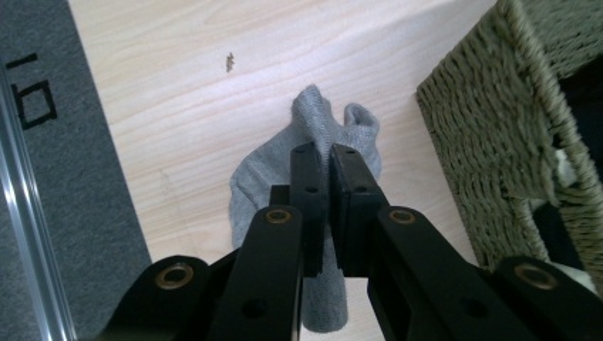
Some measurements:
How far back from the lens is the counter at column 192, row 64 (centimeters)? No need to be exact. Approximately 25 cm.
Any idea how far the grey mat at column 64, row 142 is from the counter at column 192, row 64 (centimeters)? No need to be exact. Approximately 92 cm.
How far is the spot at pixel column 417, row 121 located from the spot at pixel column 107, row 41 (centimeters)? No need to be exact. Approximately 26 cm.
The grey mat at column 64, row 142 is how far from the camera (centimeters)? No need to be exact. Approximately 93 cm.
